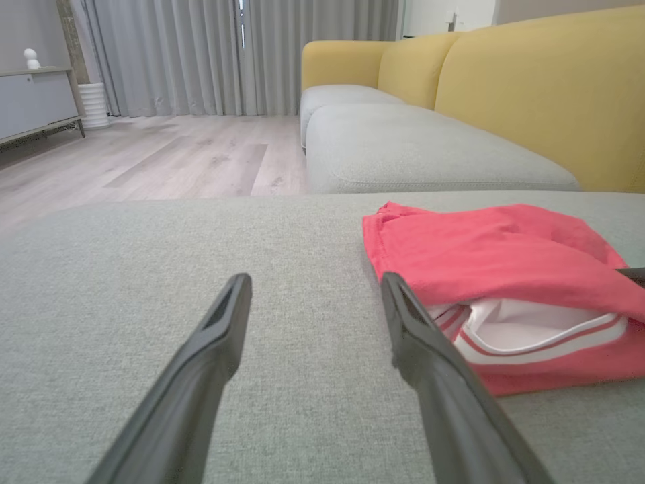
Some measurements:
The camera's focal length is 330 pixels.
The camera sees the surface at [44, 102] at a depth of 208.5 cm.
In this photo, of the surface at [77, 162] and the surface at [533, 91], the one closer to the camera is the surface at [533, 91].
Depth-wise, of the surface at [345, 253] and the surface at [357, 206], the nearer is the surface at [345, 253].
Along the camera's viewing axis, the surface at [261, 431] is 16.1 cm out.
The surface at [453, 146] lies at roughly 75.9 cm from the camera.
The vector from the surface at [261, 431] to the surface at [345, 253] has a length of 16.9 cm.
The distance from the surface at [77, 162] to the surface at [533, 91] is 227.7 cm.
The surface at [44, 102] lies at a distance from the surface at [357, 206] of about 267.6 cm.
